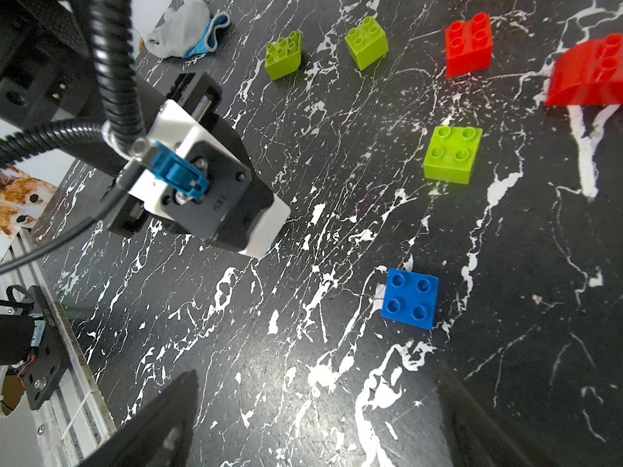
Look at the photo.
In this photo, of the spot at 290,196 and the blue brick at 410,299, the one closer to the camera is the blue brick at 410,299.
The spot at 74,328 has a depth from the camera of 0.367 m.
In this image, the depth of the spot at 364,438 is roughly 0.172 m.
Comparing the spot at 325,278 with the spot at 11,415, the object at greater depth is the spot at 11,415.
The camera is separated from the spot at 78,174 by 0.523 m.
The spot at 321,64 lies at roughly 0.303 m from the camera.
